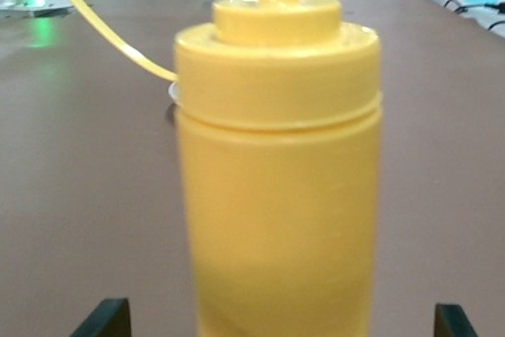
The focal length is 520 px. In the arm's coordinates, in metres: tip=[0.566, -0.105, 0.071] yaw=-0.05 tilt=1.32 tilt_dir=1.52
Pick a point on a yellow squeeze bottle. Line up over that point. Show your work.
Yellow squeeze bottle: at (278, 78)
Spot straight below the gripper: (287, 314)
Offset right in the image ≈ 0.001 m
Offset up in the image ≈ -0.013 m, after correcting for the viewing angle (in raw pixels, the point is above the landing spot)
Image right, in the arm's axes = (cos(yaw), sin(yaw)) = (cos(-0.05), sin(-0.05)) = (0.999, -0.050)
Image up, in the arm's axes = (-sin(yaw), cos(yaw)) = (0.050, 0.999)
Move = offset right × image right + offset up × image up = 0.001 × (0.999, -0.050) + (-0.013) × (0.050, 0.999) = (0.000, -0.013) m
Target = tip + move = (0.566, -0.105) + (0.000, -0.013) = (0.566, -0.118) m
Distance to move = √(0.000² + (-0.013)²) = 0.013 m
Already lined up (within 0.02 m)? 0.013 < 0.02, so yes
